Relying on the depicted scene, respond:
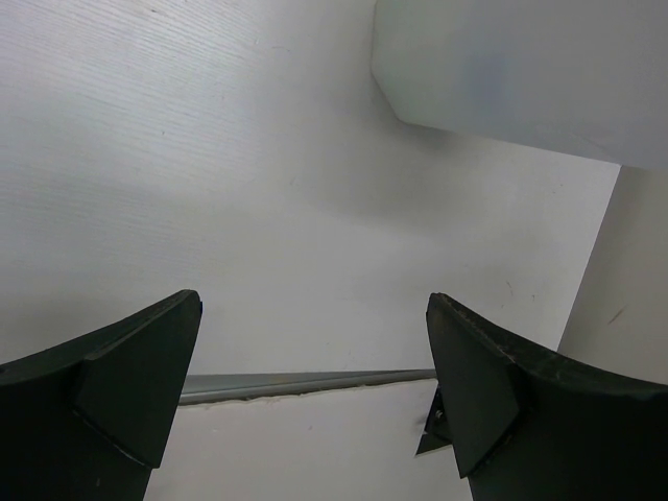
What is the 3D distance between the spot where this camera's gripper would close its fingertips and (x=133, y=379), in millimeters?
66

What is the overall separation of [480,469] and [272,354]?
34.7 centimetres

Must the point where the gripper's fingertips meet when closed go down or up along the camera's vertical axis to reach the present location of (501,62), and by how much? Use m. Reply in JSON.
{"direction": "up", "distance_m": 0.146}

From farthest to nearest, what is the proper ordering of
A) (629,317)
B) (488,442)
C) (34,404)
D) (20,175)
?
(629,317), (20,175), (488,442), (34,404)

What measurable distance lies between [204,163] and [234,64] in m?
0.09

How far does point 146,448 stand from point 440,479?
701mm

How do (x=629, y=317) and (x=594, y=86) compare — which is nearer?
(x=594, y=86)

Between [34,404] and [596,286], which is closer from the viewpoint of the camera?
[34,404]

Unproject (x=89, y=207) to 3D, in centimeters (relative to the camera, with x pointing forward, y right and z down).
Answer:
(30.6, -17.8, -3.6)

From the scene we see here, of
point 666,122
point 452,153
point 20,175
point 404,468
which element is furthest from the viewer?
point 404,468

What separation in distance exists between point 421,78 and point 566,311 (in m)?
0.61

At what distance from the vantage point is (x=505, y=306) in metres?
0.65

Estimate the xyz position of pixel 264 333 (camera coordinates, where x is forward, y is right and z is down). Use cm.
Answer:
(41.9, -6.3, 8.1)

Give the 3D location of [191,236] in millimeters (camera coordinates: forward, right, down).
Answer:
(353, -116, -16)

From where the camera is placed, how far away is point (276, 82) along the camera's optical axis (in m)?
0.36

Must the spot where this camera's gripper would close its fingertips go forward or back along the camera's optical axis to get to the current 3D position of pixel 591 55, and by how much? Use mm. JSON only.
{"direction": "forward", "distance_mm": 74}

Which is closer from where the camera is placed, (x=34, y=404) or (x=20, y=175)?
(x=34, y=404)

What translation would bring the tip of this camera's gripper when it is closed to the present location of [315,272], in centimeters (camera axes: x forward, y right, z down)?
(28.4, -0.6, 0.3)

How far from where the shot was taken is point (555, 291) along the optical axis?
2.368 ft

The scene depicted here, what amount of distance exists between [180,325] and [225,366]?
29.2 centimetres

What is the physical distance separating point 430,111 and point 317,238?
163mm

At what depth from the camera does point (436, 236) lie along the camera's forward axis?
1.701 ft

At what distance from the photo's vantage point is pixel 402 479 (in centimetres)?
61.9

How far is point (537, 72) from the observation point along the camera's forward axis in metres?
0.26

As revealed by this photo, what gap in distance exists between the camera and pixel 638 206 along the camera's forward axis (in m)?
0.74

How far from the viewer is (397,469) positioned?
604mm

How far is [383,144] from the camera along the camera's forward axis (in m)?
0.44
